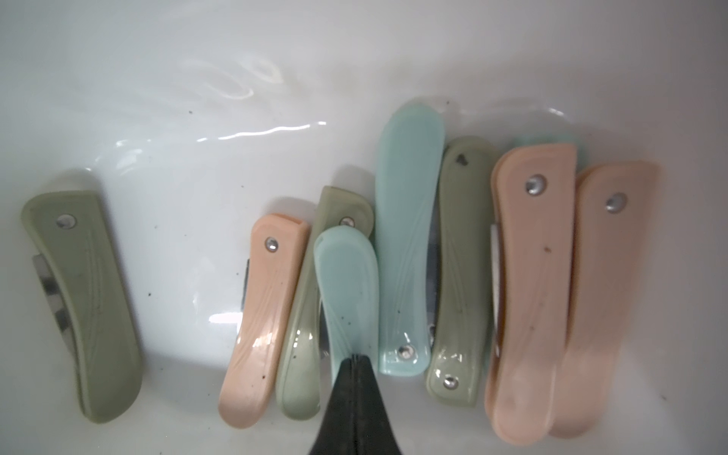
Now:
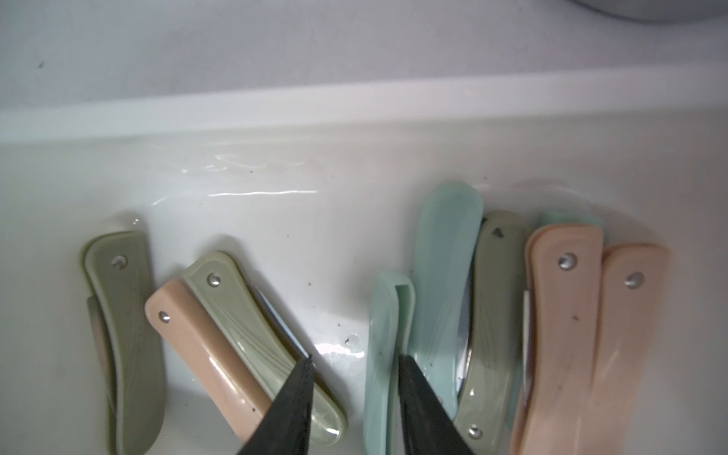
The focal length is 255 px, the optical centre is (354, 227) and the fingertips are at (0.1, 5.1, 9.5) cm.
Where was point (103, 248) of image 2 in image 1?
[42, 205]
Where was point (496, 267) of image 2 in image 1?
[461, 200]
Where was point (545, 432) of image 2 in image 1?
[519, 377]
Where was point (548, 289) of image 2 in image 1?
[514, 219]
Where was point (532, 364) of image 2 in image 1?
[502, 306]
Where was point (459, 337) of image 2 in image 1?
[428, 280]
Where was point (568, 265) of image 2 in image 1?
[537, 190]
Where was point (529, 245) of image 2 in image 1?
[494, 171]
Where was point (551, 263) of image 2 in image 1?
[517, 188]
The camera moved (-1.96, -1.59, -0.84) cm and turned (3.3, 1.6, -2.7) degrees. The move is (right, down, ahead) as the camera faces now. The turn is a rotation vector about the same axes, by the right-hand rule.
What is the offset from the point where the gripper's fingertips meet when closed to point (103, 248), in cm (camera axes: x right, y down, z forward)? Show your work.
Same point in image 1: (42, 205)
Lens distortion: small
With the camera's turn undone = (42, 205) rotated by (-3.3, -1.6, 2.7) degrees = (26, 204)
Parallax in x = 26 − 103 = -77 px
Pixels from centre = 26 − 354 = -328 px
Depth = (focal length × move right − pixels from centre × move ahead) ÷ parallax = (255 × (-1.96) − (-328) × (-0.84)) ÷ (-77) = (-499.8 − 275.52) ÷ (-77) = -775.32 ÷ (-77) = 10.1 cm
Right of the camera = (x − centre x) × depth ÷ focal length = (103 − 354) × 10.1 ÷ 255 = -9.9 cm
Down from the camera = (y − centre y) × depth ÷ focal length = (248 − 227) × 10.1 ÷ 255 = 0.8 cm
Offset = (right, down, depth) − fingertips = (-9.9, 0.8, 10.1) − (0.1, 5.1, 9.5) = (-10.0, -4.3, 0.6) cm
If I closed now, would that point be between the fingertips? no
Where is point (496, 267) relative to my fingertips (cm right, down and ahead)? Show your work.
Same point in image 1: (461, 200)
Lens distortion: small, but non-square pixels can throw off triangulation
Depth by eye ≈ 9.8 cm
Right of the camera = (x − centre x) × depth ÷ focal length = (496 − 354) × 9.8 ÷ 255 = 5.5 cm
Down from the camera = (y − centre y) × depth ÷ focal length = (267 − 227) × 9.8 ÷ 255 = 1.5 cm
Offset = (right, down, depth) − fingertips = (5.5, 1.5, 9.8) − (0.1, 5.1, 9.5) = (5.4, -3.6, 0.3) cm
If I closed now, would that point be between the fingertips? no
